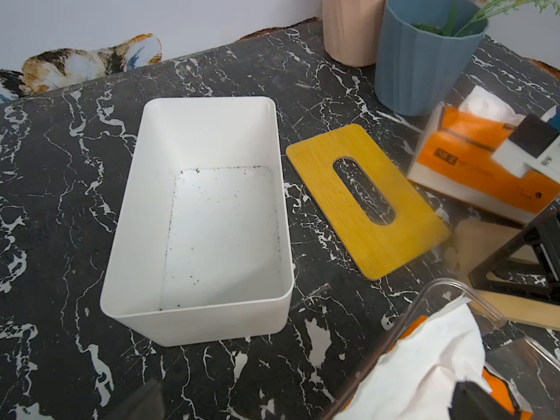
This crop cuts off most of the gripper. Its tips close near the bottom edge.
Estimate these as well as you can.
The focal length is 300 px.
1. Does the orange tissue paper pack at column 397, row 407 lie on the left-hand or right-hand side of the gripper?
right
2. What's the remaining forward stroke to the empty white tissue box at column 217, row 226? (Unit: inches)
9
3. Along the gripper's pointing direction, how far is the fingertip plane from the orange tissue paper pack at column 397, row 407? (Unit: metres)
0.05
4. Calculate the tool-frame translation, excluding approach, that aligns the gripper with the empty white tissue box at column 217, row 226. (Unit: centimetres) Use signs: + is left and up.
11, -6
